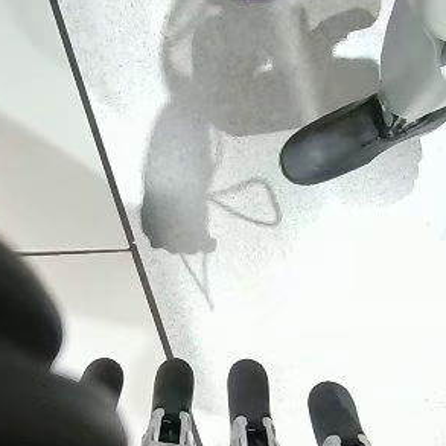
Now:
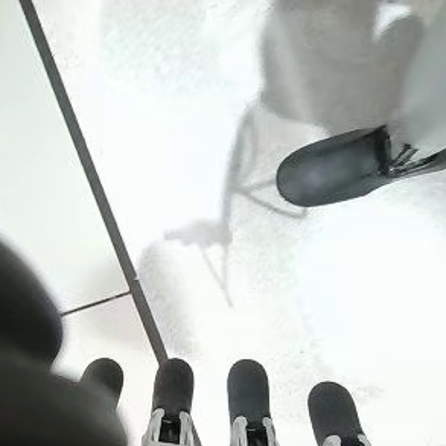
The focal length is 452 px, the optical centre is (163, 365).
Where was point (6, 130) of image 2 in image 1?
[18, 76]
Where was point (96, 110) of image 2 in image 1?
[102, 73]
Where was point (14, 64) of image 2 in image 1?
[26, 17]
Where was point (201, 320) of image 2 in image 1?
[196, 285]
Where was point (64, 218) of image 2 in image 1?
[71, 168]
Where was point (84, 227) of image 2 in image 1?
[89, 180]
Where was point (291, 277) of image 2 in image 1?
[285, 245]
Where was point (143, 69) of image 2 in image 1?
[150, 34]
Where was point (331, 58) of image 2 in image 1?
[331, 34]
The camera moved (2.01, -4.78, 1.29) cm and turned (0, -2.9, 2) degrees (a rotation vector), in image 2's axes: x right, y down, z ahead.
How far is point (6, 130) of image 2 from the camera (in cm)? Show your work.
In image 1: (18, 76)
Lens distortion: small
With the camera's turn undone = (18, 76) rotated by (0, 2.9, -2) degrees = (33, 85)
Disparity in y = 85 - 130 = -45 px
Pixels from centre = 85 - 365 = -280 px
Depth = (focal length * move down - pixels from centre * move ahead) / disparity = (452 * (-4.78) - (-280) * 1.29) / (-45) = (-2160.56 - (-361.2)) / (-45) = -1799.36 / (-45) = 40.0 cm
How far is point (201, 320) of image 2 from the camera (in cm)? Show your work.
In image 1: (196, 285)
Lens distortion: small
With the camera's turn undone = (196, 285) rotated by (0, 2.9, -2) degrees = (216, 283)
Disparity in y = 283 - 320 = -37 px
Pixels from centre = 283 - 365 = -82 px
Depth = (focal length * move down - pixels from centre * move ahead) / disparity = (452 * (-4.78) - (-82) * 1.29) / (-37) = (-2160.56 - (-105.78)) / (-37) = -2054.78 / (-37) = 55.5 cm
